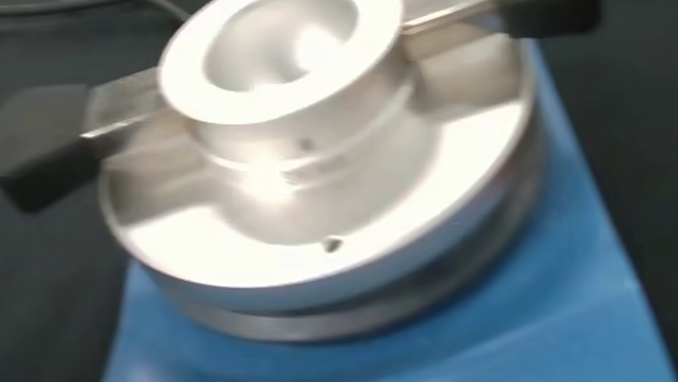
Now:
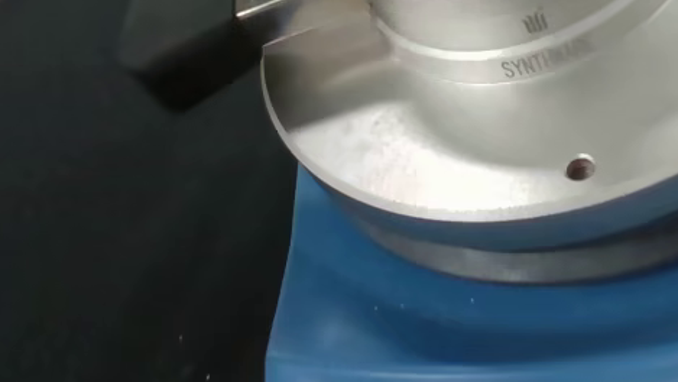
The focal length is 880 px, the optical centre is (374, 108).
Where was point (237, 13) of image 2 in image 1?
[83, 134]
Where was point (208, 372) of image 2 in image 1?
out of view
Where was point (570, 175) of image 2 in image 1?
[326, 250]
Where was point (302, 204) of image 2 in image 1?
[134, 296]
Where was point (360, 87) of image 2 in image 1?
[181, 194]
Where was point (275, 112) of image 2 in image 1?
[112, 213]
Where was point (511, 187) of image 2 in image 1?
[284, 261]
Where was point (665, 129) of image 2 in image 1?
[391, 217]
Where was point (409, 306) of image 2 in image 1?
[213, 366]
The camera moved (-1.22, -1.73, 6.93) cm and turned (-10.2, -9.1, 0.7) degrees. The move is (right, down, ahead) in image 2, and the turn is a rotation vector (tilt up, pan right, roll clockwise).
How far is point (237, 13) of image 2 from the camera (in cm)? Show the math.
Same point in image 1: (83, 134)
Lens distortion: small
With the camera's turn undone = (83, 134) rotated by (10.2, 9.1, -0.7) degrees = (229, -19)
Disparity in y = -19 - 13 = -32 px
Pixels from centre = -19 - 108 = -127 px
Depth = (focal length · move down - pixels from centre · move ahead) / disparity = (880 · (-1.73) - (-127) · 6.93) / (-32) = (-1522.4 - (-880.11)) / (-32) = -642.29 / (-32) = 20.1 cm
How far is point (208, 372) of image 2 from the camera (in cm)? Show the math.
Same point in image 1: out of view, so can't triangulate
Depth ≈ 28.9 cm
